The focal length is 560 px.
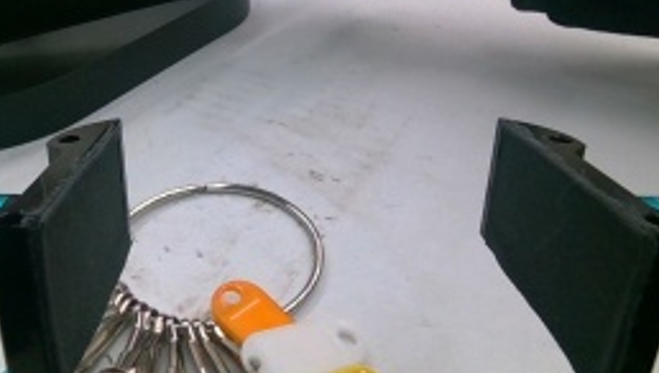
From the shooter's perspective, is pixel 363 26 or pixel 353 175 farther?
pixel 363 26

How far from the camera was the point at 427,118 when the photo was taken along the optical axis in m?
0.321

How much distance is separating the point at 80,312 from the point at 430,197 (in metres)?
0.206

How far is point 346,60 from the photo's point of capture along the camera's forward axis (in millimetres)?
370

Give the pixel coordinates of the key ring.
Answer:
(246, 241)

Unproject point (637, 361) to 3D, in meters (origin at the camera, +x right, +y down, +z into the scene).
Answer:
(0.041, 0.023, 0.081)

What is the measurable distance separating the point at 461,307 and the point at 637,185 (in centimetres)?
13.0

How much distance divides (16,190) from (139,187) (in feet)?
0.190

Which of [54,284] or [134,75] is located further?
[134,75]

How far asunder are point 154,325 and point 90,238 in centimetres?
11.7

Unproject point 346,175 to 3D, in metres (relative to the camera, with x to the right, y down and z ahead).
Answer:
(0.007, -0.006, 0.276)

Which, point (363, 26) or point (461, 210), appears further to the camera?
point (363, 26)

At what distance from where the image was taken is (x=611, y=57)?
0.400 meters

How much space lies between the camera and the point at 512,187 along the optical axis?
10.4 centimetres

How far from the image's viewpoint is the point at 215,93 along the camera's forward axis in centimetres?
32.6

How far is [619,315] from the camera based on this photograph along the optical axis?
80mm

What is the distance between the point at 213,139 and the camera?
11.39 inches

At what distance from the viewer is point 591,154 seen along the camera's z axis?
0.308 m
